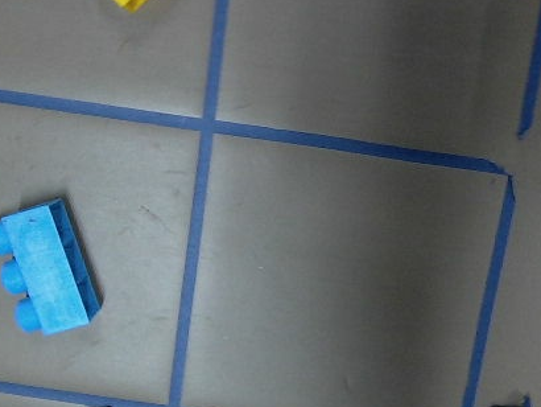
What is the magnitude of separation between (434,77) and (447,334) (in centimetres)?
20.6

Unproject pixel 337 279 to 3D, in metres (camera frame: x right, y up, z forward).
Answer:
(0.053, -0.061, 0.491)

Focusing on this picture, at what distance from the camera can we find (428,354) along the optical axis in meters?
0.503

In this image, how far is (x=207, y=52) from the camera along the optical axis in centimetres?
45.8

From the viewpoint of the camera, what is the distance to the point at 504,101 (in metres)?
0.468

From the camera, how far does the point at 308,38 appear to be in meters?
0.457

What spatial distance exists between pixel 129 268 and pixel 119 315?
0.040 meters

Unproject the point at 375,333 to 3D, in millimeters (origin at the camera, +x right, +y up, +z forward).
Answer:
(85, -105, 499)

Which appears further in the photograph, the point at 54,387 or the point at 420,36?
the point at 54,387

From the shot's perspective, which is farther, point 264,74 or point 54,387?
point 54,387

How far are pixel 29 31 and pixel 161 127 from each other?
0.121 m

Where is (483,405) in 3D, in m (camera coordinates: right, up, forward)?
(0.176, -0.166, 0.512)

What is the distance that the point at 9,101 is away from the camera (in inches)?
18.15

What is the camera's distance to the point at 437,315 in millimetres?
497

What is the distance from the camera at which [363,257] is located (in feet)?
1.600

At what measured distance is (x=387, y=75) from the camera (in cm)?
46.3

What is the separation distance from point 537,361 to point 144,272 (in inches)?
12.89

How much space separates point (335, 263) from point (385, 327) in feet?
0.221

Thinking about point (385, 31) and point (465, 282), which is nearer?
point (385, 31)

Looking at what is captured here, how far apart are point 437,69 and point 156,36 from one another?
0.213 m

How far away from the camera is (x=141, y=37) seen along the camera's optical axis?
45.5 cm
